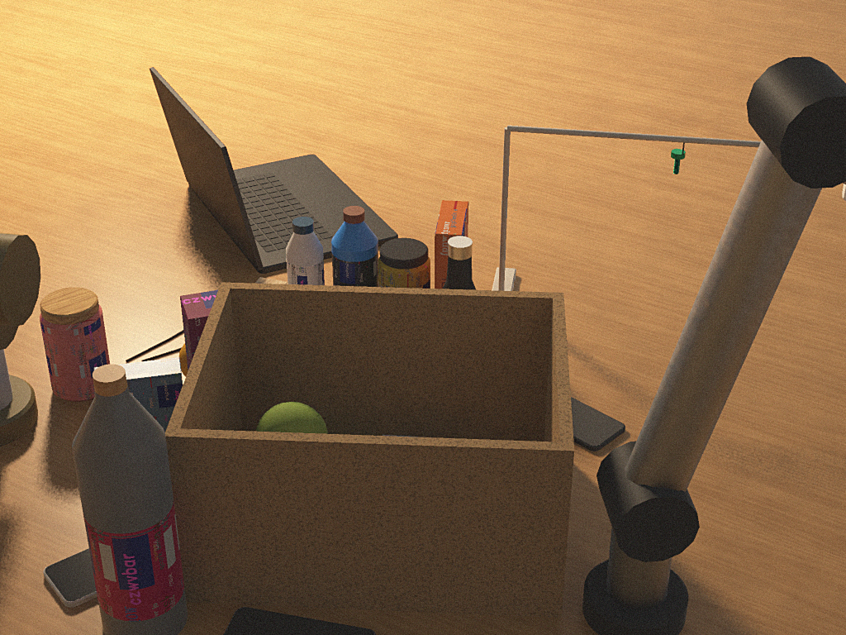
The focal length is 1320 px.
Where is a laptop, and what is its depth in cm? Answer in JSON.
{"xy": [260, 190], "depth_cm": 221.8}
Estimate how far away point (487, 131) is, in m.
2.46
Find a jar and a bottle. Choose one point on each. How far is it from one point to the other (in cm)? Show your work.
Jar: pixel (73, 341), depth: about 166.4 cm
Bottle: pixel (129, 512), depth: about 125.4 cm
Gap across the image: about 22.3 cm
Depth gap = 166.4 - 125.4 = 41.0 cm
Straight-line distance = sqrt(gap across the image^2 + depth gap^2) = sqrt(22.3^2 + 41.0^2) = 46.7 cm
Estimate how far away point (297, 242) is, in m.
1.84
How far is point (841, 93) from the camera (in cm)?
105.6
